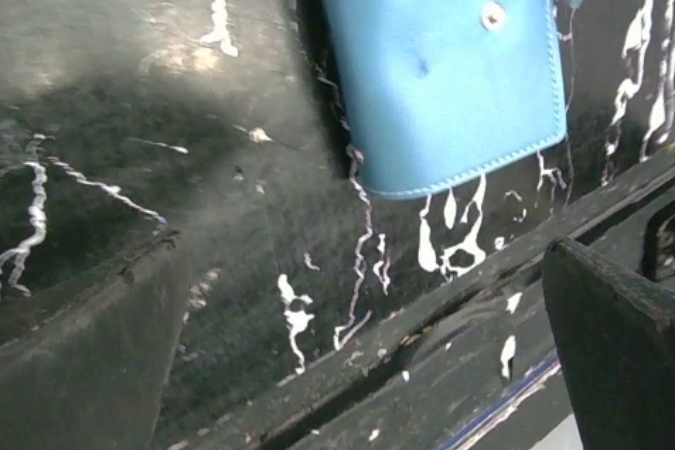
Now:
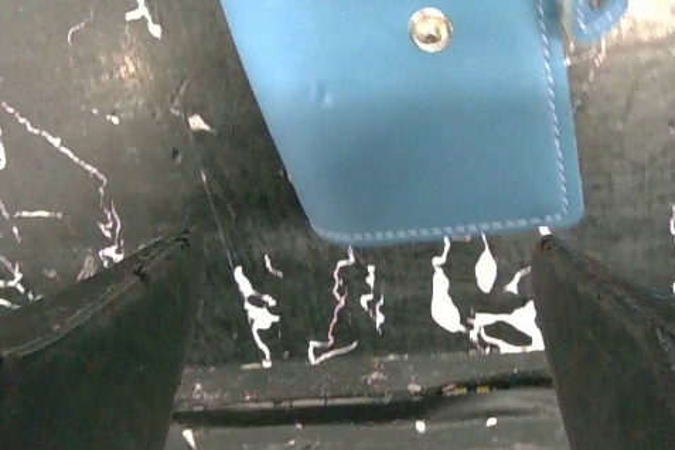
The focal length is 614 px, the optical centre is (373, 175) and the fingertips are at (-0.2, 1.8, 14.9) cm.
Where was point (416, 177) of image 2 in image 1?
[477, 123]
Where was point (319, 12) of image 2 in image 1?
[431, 8]
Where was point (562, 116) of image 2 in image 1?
[557, 66]
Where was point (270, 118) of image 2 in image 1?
[378, 99]
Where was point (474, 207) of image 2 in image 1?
[501, 144]
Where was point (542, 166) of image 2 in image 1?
[544, 103]
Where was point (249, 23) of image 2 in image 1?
[379, 21]
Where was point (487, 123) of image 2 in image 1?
[519, 73]
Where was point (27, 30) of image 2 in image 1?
[95, 65]
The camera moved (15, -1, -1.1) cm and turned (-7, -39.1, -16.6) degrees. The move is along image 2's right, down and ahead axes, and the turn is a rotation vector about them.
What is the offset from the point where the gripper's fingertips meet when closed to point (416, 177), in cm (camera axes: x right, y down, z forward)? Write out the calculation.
In image 1: (477, 123)
Lens distortion: small
Without the rotation = (477, 123) rotated by (7, 39.1, 16.6) degrees = (1109, 132)
Parallax in x = 1109 - 416 = 693 px
Pixels from centre = 1109 - 373 = 736 px
Depth = (focal length * move right - pixels from centre * move ahead) / parallax = (614 * 15 - 736 * (-1.1)) / 693 = (9210 - (-809.6)) / 693 = 10019.6 / 693 = 14.5 cm
Right of the camera = (x - centre x) * depth / focal length = (416 - 373) * 14.5 / 614 = 1.0 cm
Down from the camera = (y - centre y) * depth / focal length = (177 - 175) * 14.5 / 614 = 0.0 cm
From the fingertips = (right, down, depth) - fingertips = (1.0, 0.0, 14.5) - (-0.2, 1.8, 14.9) = (1.2, -1.8, -0.4) cm
Would the fingertips close on that exact spot? maybe
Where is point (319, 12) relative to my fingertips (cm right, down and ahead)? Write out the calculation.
In image 1: (431, 8)
Lens distortion: small
Without the rotation = (431, 8) rotated by (7, 39.1, 16.6) degrees = (1089, -56)
Parallax in x = 1089 - 319 = 770 px
Pixels from centre = 1089 - 373 = 716 px
Depth = (focal length * move right - pixels from centre * move ahead) / parallax = (614 * 15 - 716 * (-1.1)) / 770 = (9210 - (-787.6)) / 770 = 9997.6 / 770 = 13.0 cm
Right of the camera = (x - centre x) * depth / focal length = (319 - 373) * 13.0 / 614 = -1.1 cm
Down from the camera = (y - centre y) * depth / focal length = (12 - 175) * 13.0 / 614 = -3.5 cm
From the fingertips = (right, down, depth) - fingertips = (-1.1, -3.5, 13.0) - (-0.2, 1.8, 14.9) = (-0.9, -5.3, -1.9) cm
Would the fingertips close on that exact spot? no
